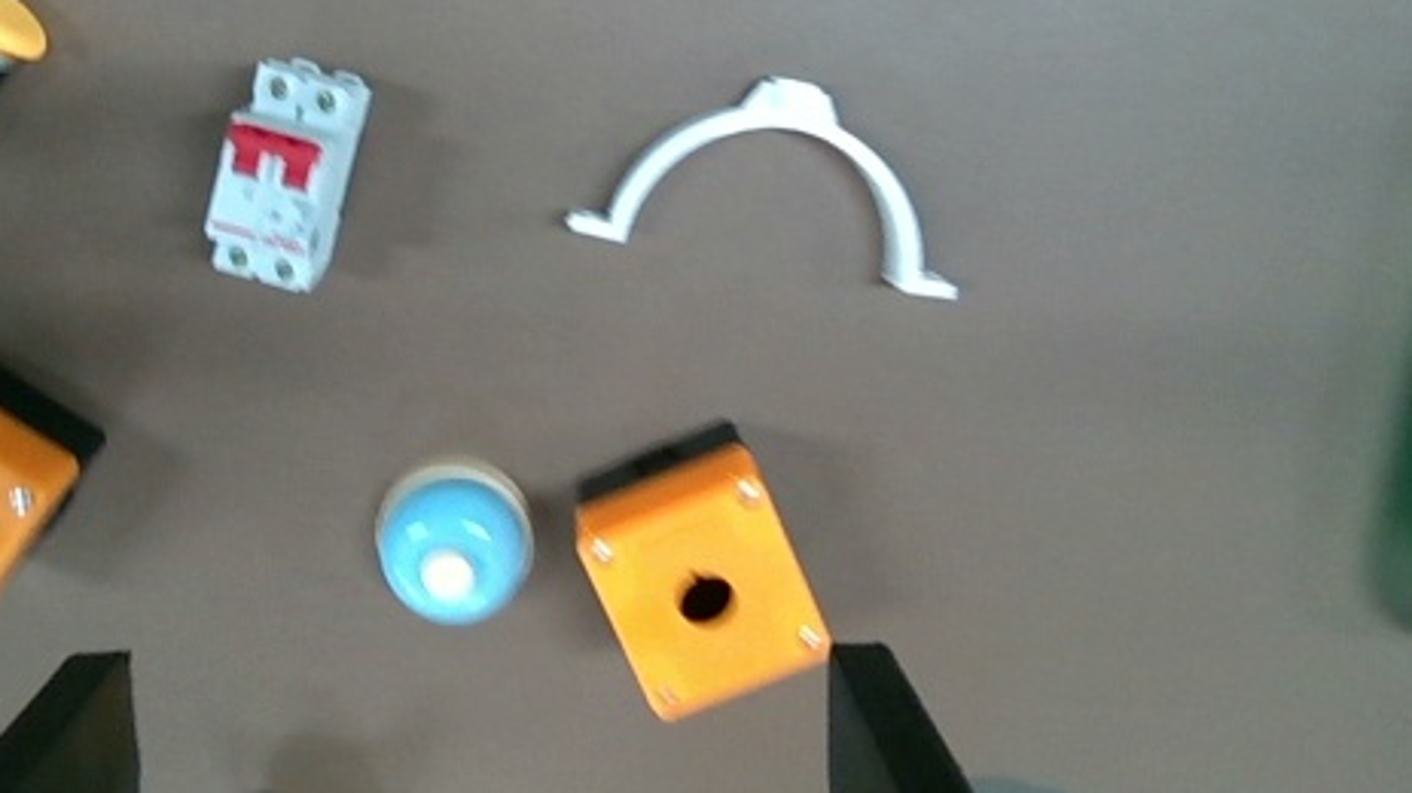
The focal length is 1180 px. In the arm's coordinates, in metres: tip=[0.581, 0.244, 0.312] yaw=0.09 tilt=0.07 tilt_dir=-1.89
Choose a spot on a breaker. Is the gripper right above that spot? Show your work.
Breaker: at (291, 141)
Spot straight below the gripper: (547, 244)
Gap right in the picture ≈ -0.085 m
Gap up in the picture ≈ 0.050 m
Picture right, in the arm's axes = (cos(yaw), sin(yaw)) = (cos(0.09), sin(0.09)) = (0.996, 0.090)
Picture up, in the arm's axes = (-sin(yaw), cos(yaw)) = (-0.090, 0.996)
Move = gap right * picture right + gap up * picture up = -0.085 * (0.996, 0.090) + 0.050 * (-0.090, 0.996) = (-0.089, 0.042) m
Goal = tip + move = (0.581, 0.244) + (-0.089, 0.042) = (0.492, 0.286) m
Length of the move = sqrt((-0.089)^2 + 0.042^2) = 0.098 m
Lined up (within 0.02 m)? 0.098 >= 0.02, so no
